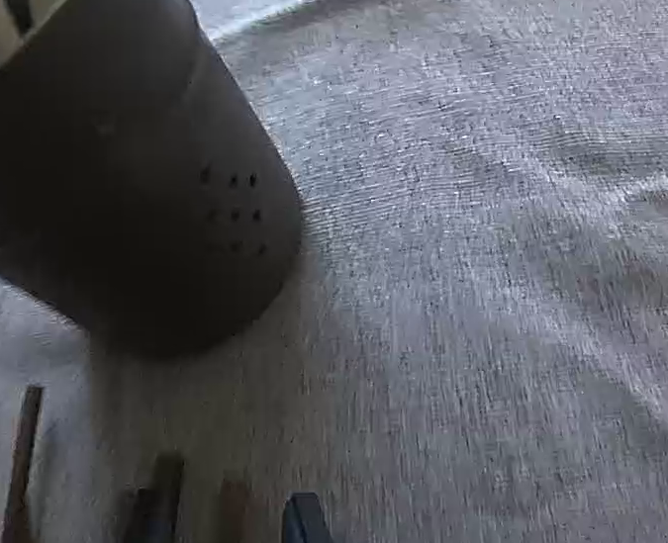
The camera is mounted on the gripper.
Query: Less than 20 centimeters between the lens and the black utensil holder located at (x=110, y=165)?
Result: yes
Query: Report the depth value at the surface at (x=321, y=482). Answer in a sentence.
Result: The surface at (x=321, y=482) has a depth from the camera of 13.7 centimeters.
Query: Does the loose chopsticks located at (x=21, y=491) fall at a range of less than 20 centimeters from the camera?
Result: yes
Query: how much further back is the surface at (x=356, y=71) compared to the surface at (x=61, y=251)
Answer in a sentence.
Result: Taking the surface at (x=61, y=251) as the reference, the surface at (x=356, y=71) is farther away by 8.3 centimeters.
